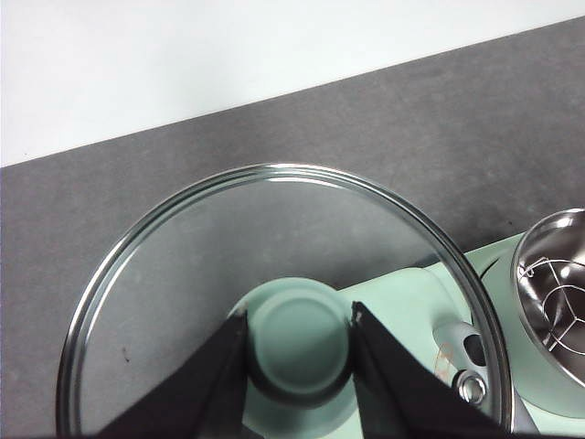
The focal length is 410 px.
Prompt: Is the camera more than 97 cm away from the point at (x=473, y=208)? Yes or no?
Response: no

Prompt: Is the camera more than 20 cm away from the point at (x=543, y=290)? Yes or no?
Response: yes

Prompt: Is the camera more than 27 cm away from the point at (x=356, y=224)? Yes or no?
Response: yes

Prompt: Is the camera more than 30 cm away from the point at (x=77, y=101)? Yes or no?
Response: yes

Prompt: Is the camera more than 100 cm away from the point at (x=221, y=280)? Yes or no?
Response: no

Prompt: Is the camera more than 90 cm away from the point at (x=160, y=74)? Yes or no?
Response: no

